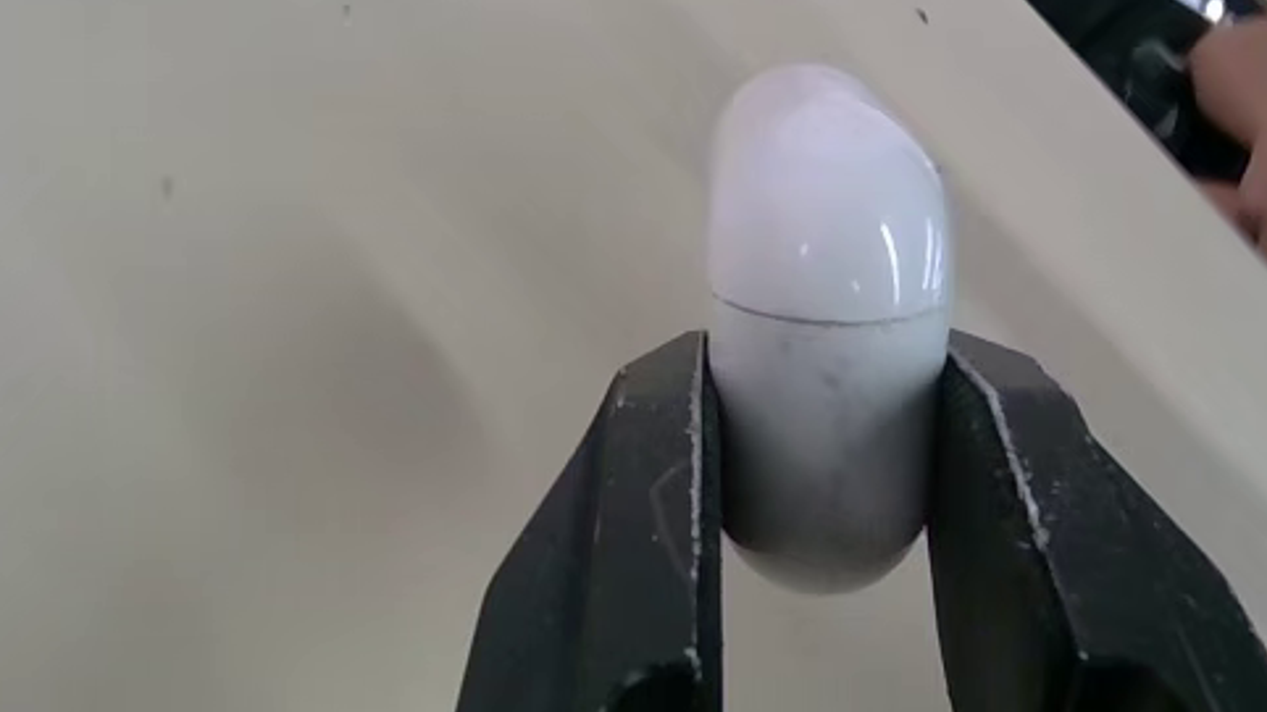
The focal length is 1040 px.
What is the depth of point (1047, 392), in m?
0.080
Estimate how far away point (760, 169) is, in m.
0.082
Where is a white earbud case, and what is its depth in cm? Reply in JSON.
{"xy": [824, 327], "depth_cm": 7.8}
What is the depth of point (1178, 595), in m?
0.063
